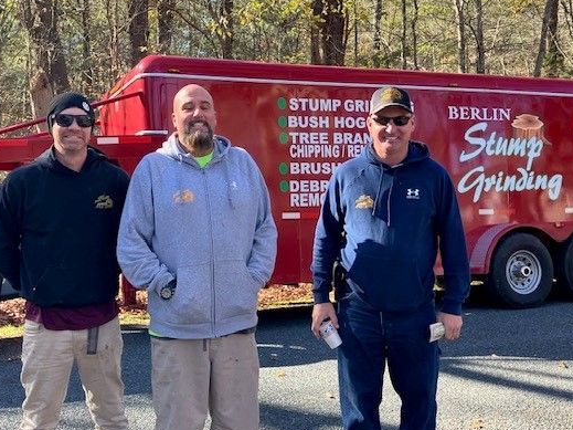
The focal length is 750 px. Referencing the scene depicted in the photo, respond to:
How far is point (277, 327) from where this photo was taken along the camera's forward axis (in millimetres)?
8729

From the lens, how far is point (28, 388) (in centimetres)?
351

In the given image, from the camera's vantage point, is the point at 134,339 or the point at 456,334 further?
the point at 134,339

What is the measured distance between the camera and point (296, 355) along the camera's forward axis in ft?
23.6

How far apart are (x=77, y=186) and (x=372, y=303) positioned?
1473 millimetres

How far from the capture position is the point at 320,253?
3707 mm

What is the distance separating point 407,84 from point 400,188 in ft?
19.3

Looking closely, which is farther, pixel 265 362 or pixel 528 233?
pixel 528 233

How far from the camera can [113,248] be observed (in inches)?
141

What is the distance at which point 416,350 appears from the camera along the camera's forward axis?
3.49 m

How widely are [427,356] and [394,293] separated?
346 mm

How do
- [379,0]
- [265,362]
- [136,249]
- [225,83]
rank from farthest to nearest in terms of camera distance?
1. [379,0]
2. [225,83]
3. [265,362]
4. [136,249]

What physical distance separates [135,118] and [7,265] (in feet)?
16.2

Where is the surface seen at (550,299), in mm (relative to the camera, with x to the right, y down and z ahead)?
(3635, 1155, 10414)

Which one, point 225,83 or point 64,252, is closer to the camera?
point 64,252

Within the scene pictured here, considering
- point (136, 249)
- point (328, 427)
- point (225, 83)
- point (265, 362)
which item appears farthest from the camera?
point (225, 83)

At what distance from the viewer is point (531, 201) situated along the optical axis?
9803 millimetres

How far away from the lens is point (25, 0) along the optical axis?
1459 centimetres

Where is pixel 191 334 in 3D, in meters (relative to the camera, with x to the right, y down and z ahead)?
(-0.43, 0.53, 3.39)

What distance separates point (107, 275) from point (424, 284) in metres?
1.49

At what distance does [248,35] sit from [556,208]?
15402mm

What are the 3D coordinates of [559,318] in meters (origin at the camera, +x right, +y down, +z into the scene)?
(3.17, 1.20, 8.78)

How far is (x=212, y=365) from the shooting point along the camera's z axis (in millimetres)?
3484
